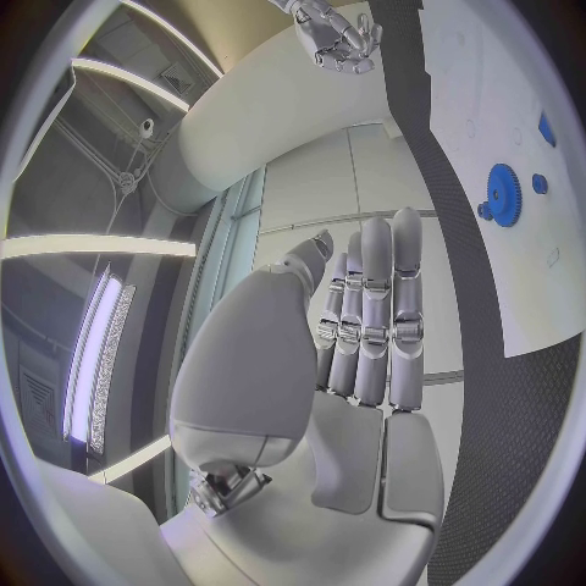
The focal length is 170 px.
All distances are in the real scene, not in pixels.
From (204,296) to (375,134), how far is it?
2.127 metres

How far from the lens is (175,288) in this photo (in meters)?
1.443

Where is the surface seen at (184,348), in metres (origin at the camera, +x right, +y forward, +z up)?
(-1.064, 1.351, -0.420)

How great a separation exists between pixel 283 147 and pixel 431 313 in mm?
1446

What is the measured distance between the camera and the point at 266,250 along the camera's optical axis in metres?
1.262

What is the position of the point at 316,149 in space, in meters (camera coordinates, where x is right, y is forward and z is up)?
(0.193, 1.364, 1.104)

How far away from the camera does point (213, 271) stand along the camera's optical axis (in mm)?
1768

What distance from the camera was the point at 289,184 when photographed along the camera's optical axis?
136.5 centimetres

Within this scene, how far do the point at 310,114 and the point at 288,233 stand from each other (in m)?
0.762

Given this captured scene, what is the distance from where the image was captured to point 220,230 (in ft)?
6.187

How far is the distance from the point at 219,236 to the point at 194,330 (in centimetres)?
94.4

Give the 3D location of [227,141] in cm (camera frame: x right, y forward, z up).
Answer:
(-55.7, 106.9, 99.1)

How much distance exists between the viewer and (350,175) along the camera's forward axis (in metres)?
1.143

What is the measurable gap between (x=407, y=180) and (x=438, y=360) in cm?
99.4

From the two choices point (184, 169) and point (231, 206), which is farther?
point (231, 206)

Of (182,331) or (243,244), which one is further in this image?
(243,244)

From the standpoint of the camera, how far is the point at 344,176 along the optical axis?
1.160 metres

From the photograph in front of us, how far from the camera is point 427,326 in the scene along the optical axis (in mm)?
722

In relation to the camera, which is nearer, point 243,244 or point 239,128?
point 239,128

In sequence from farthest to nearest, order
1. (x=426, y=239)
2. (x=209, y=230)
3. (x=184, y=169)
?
(x=209, y=230) → (x=184, y=169) → (x=426, y=239)

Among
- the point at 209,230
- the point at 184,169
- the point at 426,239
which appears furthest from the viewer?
the point at 209,230

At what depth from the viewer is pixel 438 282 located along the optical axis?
74.5 cm

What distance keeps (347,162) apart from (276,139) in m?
0.601
